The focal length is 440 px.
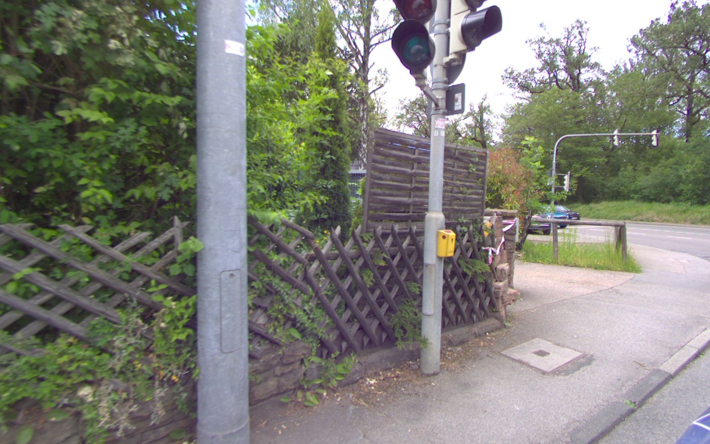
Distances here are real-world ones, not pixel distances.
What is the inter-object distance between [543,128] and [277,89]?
52193mm

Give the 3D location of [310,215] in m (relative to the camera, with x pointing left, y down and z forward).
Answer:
(0.47, -0.07, 4.66)

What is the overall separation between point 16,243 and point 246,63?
1.52 metres

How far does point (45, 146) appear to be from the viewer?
2114 millimetres

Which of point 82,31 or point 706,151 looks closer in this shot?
point 82,31

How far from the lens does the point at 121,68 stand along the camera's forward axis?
2.35m

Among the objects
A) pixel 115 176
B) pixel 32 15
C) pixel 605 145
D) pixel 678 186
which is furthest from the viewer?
pixel 605 145

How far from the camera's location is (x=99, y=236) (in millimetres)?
2270

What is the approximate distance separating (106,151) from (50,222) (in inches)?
18.5

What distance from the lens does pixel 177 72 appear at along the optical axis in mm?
2329

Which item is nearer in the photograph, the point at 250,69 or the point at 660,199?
the point at 250,69

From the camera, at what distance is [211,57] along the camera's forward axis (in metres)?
2.12

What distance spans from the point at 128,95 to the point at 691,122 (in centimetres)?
7008

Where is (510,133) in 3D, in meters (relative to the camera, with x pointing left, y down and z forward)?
(-17.53, -9.53, 48.86)

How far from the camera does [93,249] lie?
2.17 metres

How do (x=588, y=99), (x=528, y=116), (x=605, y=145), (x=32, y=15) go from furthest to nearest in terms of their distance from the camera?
1. (x=605, y=145)
2. (x=528, y=116)
3. (x=588, y=99)
4. (x=32, y=15)

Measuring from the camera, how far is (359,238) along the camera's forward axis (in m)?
3.55

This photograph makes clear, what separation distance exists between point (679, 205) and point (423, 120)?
50099 mm

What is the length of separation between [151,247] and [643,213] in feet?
136

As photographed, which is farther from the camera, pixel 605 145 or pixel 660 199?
pixel 605 145

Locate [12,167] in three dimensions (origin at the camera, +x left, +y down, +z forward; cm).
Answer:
(169, -26, 216)

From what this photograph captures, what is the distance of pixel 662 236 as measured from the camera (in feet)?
72.7

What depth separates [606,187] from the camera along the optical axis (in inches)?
1889
